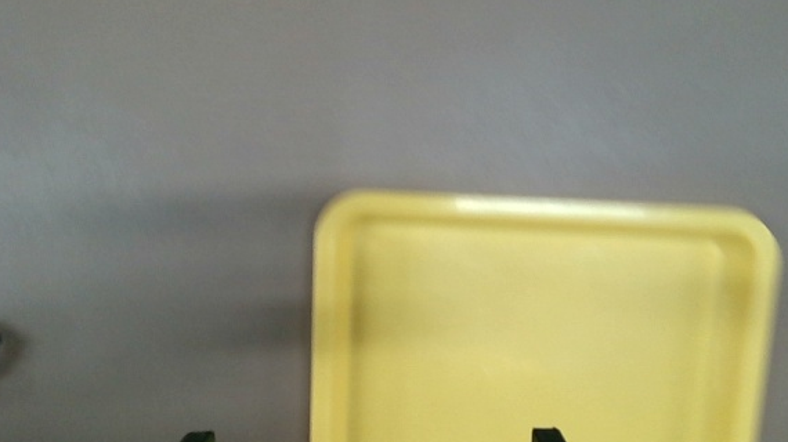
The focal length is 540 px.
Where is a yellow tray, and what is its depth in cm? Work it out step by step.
Pixel: (479, 318)
Edge pixels: (313, 362), (763, 384)
Size in the image = √((763 - 313)² + (384 - 362)²) = 451 px
Physical size ≈ 33.2 cm
Distance = focal length · physical size / size in the image = 540 · 33.2 / 451 = 39.8 cm
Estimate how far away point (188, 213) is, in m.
0.412
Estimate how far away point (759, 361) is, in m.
0.388
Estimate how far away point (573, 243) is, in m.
0.409
